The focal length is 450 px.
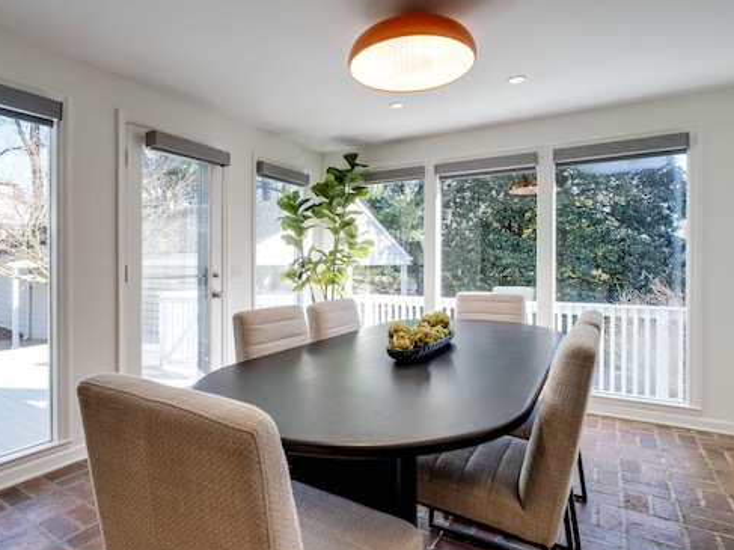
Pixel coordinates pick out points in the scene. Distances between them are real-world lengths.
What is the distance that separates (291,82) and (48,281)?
196 cm

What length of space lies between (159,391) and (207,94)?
286 cm

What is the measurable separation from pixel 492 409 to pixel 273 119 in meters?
3.17

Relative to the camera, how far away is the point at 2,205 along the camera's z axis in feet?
7.68

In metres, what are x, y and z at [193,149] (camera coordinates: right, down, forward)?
(-1.29, -0.93, 3.25)

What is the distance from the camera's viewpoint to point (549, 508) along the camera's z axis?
4.52 ft

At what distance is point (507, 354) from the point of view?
81.7 inches

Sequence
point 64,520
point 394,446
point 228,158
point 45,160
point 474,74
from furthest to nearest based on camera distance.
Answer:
point 228,158 > point 474,74 > point 45,160 > point 64,520 > point 394,446

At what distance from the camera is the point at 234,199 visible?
3.75 m

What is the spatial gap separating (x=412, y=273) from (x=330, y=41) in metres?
2.56

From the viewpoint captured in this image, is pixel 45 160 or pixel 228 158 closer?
pixel 45 160

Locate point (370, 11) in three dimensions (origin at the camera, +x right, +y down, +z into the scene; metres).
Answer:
(0.01, -1.26, 2.13)

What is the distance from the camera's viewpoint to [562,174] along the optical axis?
12.9ft

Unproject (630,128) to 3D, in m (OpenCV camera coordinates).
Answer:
(1.99, -1.12, 3.62)

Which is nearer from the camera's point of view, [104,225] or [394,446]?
[394,446]

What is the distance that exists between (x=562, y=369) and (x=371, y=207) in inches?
145

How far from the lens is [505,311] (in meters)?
3.35

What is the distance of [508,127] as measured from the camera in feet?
13.3

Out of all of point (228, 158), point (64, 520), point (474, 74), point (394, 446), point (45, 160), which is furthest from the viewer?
point (228, 158)

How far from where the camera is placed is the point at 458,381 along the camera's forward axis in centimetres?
161

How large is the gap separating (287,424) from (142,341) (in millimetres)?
2285

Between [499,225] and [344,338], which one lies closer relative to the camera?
[344,338]

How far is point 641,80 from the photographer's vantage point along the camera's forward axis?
3143 millimetres
